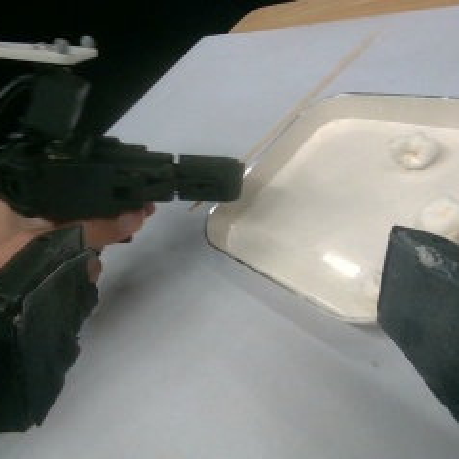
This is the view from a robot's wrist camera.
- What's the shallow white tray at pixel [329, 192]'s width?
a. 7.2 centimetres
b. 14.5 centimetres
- b
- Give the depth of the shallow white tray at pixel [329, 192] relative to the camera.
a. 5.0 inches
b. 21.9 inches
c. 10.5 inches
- c
